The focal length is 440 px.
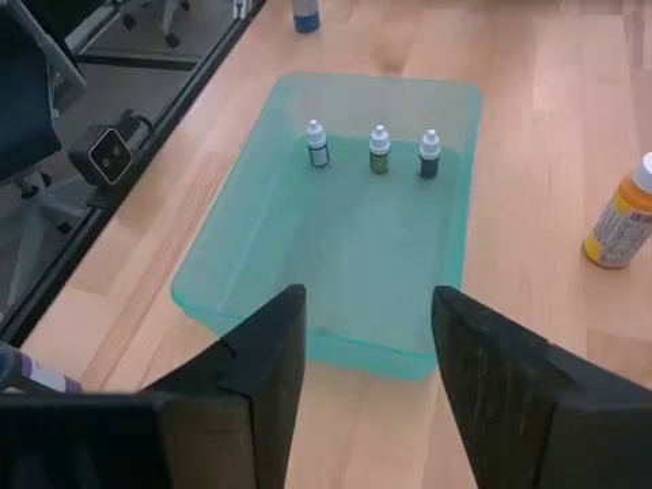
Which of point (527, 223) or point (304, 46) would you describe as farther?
point (304, 46)

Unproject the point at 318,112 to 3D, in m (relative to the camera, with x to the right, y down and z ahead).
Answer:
(-0.007, -0.131, 0.436)

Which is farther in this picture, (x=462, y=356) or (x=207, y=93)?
(x=207, y=93)

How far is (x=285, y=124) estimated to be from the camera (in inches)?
16.91

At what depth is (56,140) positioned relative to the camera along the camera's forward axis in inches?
43.84

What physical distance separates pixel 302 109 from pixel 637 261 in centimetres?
31.7

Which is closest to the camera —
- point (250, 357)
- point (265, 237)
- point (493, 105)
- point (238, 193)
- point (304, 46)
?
point (250, 357)

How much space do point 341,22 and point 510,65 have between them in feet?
0.763

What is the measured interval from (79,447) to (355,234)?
0.350m

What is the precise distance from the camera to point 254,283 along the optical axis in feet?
1.200

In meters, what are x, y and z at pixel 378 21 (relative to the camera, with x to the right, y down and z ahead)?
(0.069, -0.297, 0.584)

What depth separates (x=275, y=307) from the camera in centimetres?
9.3

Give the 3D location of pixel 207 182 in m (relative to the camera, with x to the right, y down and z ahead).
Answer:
(-0.119, -0.062, 0.441)

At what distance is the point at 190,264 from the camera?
305 mm

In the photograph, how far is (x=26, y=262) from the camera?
134.4 cm

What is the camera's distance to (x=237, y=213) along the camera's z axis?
0.360 m

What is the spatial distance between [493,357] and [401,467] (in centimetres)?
23.5

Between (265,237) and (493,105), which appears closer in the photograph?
(265,237)

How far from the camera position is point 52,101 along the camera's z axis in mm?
1157

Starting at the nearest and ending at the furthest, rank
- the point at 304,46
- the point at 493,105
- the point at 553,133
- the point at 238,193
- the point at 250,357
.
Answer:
the point at 250,357 < the point at 238,193 < the point at 553,133 < the point at 493,105 < the point at 304,46

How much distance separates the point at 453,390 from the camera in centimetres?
9.3

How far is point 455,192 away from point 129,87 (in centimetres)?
209.7

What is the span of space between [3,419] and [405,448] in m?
0.282
